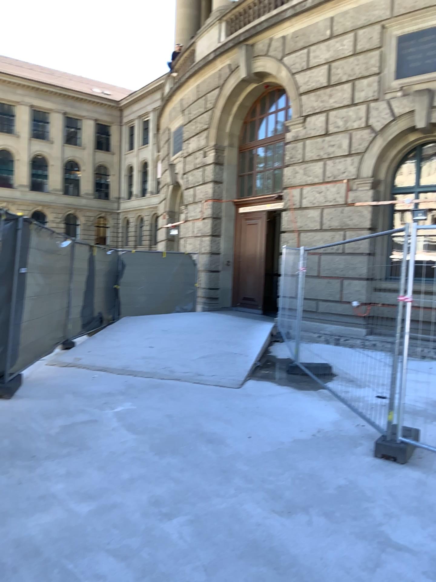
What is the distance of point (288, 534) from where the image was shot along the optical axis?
2.75 meters

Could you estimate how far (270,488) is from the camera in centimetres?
333

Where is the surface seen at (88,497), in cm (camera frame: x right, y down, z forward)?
(-82, 131, 304)

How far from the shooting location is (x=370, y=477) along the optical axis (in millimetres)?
3629

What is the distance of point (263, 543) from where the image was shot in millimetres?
2641

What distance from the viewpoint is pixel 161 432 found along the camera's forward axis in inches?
171

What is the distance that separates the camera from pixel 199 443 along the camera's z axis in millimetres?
4113

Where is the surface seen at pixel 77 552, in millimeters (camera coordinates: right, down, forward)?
(-725, 1344, 2471)

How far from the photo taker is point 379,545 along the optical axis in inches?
106

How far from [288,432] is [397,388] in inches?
43.0

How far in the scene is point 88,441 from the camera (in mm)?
4023

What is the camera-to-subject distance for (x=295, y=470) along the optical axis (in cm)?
367

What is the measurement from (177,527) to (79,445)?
1464 millimetres

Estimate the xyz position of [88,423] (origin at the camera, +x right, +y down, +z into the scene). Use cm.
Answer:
(-121, 124, 448)
